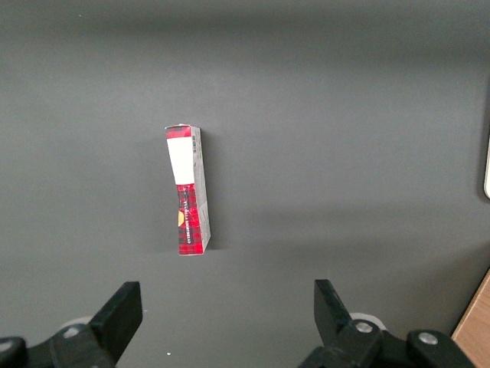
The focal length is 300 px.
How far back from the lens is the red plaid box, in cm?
44.7 cm.
